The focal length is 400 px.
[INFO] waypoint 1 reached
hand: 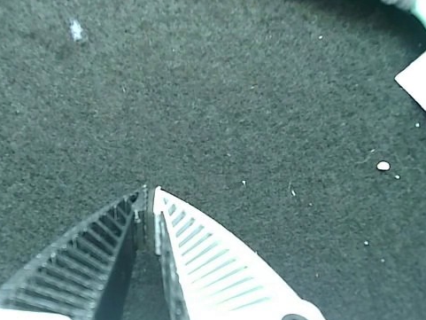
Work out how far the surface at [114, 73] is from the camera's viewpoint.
The depth is 7.1 inches.
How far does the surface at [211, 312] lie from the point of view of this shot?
Looks like 3.4 inches.
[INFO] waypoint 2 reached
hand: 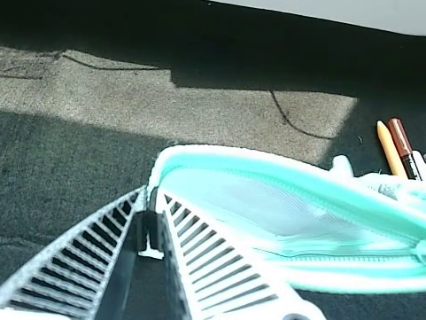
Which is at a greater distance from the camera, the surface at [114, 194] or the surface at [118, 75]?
The more distant is the surface at [118, 75].
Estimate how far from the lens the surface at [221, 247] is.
The surface at [221, 247] sits about 4.0 inches away.
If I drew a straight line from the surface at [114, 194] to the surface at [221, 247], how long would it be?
Roughly 8.5 inches.
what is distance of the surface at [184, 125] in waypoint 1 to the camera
Its depth is about 7.1 inches.
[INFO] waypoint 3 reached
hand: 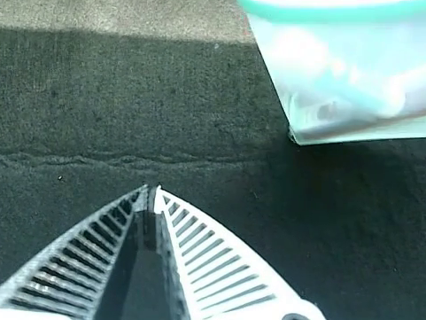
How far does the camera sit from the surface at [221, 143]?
I'd estimate 12.6 inches.
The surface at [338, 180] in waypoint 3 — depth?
Maybe 12.6 inches.
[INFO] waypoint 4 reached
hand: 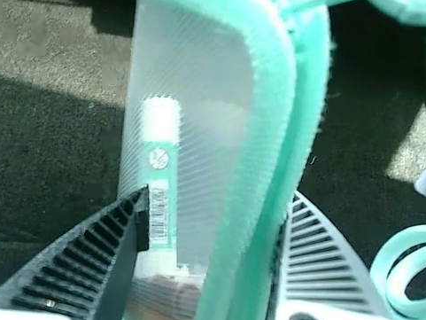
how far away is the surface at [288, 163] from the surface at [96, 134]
About 8.8 inches, straight-line.
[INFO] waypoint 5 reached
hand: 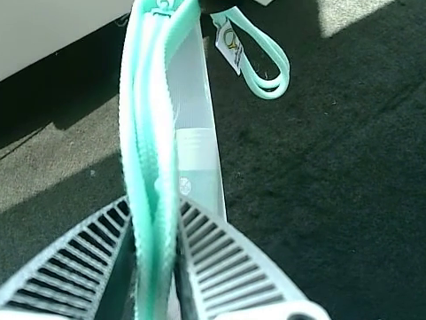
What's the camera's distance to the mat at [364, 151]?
That's 13.3 inches.
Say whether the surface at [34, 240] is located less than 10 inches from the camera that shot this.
no
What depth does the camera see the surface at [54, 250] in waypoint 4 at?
It's about 3.9 inches away.
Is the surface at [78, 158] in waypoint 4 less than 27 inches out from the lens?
yes
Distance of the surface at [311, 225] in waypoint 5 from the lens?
12.5 inches, roughly.
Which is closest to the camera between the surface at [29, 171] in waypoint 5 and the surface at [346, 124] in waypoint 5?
That would be the surface at [346, 124] in waypoint 5.
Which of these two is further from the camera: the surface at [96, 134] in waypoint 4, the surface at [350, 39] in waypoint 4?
It would be the surface at [350, 39] in waypoint 4.
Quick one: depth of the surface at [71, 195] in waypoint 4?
It's 11.0 inches away.
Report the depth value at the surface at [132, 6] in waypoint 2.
15.1 inches from the camera.
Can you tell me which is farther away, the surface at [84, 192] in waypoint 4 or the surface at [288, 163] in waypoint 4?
The surface at [84, 192] in waypoint 4.
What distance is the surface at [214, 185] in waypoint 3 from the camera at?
Depth: 12.3 inches.
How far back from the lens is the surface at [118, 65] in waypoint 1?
Close to 7.1 inches.
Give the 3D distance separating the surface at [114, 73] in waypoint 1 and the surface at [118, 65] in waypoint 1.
About 0.2 inches, straight-line.
